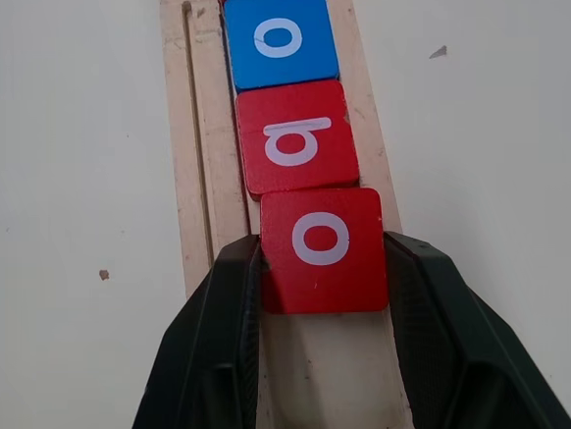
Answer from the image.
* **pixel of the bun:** not found
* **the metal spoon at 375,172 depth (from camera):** metal spoon not visible
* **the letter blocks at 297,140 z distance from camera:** 104 mm
